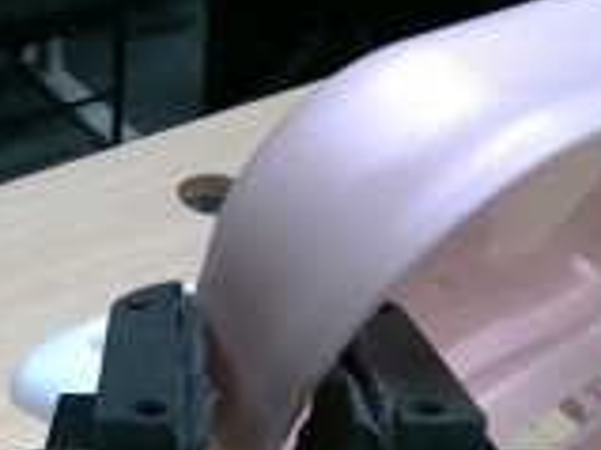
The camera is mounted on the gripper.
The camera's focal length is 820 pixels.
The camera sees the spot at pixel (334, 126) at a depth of 9.1 cm.
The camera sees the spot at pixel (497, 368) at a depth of 28.3 cm.
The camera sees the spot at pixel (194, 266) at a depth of 50.5 cm.
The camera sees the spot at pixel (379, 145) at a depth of 8.7 cm.
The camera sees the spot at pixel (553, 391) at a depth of 28.3 cm.
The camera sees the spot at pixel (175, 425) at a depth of 7.3 cm.
